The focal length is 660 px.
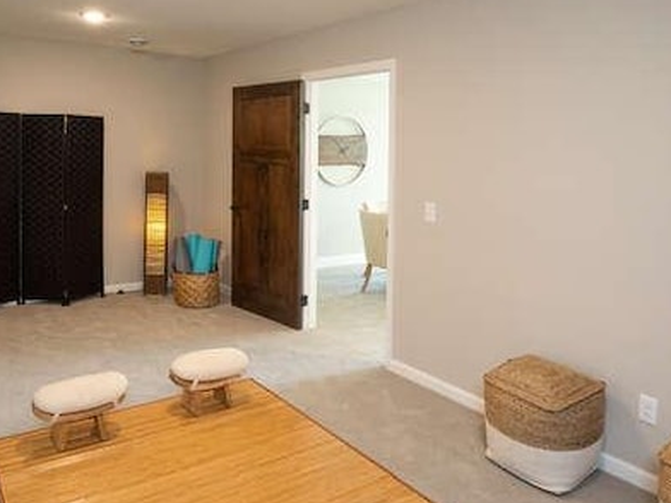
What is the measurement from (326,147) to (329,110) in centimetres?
46

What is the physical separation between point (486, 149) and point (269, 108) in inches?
92.6

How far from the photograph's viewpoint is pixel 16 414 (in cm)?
345

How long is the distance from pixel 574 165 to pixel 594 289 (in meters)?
0.61

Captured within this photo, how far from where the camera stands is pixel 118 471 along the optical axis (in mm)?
2898

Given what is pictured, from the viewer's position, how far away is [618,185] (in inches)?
125

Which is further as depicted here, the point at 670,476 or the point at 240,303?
the point at 240,303

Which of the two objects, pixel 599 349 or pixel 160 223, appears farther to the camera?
pixel 160 223

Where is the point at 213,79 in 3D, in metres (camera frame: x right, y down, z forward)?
(-1.24, -1.73, 6.70)

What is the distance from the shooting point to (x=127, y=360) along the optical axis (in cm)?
447

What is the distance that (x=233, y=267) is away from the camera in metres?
6.25

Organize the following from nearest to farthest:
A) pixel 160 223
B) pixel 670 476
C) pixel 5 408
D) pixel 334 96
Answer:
pixel 670 476 < pixel 5 408 < pixel 160 223 < pixel 334 96

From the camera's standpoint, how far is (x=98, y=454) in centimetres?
305

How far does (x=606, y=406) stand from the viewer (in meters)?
3.24

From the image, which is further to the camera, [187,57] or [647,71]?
[187,57]

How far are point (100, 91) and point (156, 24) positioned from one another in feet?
4.92

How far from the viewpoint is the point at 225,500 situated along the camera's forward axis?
106 inches

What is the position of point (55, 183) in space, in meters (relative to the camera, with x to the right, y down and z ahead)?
(-2.54, -0.62, 5.84)

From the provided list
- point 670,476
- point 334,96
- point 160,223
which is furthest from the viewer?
point 334,96

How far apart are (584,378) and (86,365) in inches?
120

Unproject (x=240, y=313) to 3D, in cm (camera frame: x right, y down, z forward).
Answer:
(-87, 57, 595)

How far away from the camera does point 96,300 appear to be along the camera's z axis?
243 inches

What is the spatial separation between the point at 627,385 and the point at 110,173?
16.4 feet
